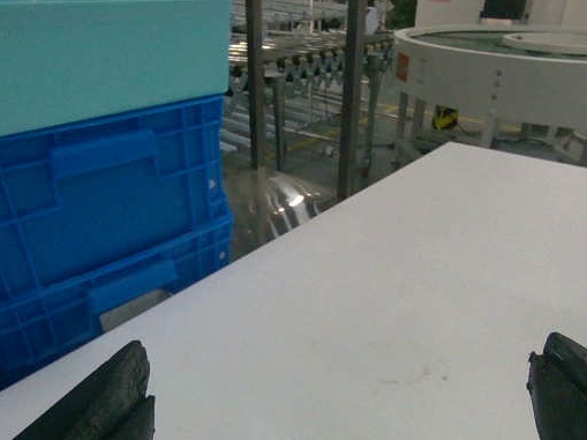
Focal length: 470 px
Looking at this photo, what's the depth of the teal bin at pixel (19, 64)?
Answer: It's roughly 0.385 m from the lens.
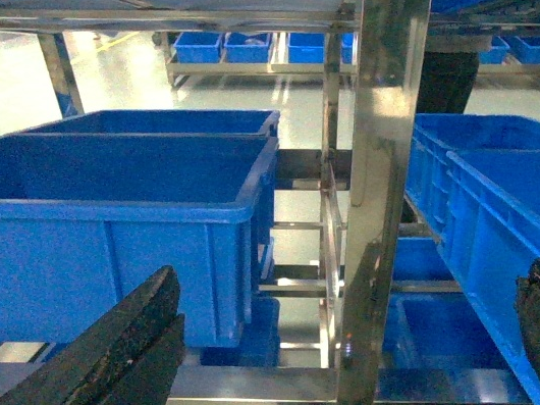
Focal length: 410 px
Looking at this photo, what's the depth of the blue tray at pixel (85, 213)?
Answer: It's roughly 0.383 m from the lens.
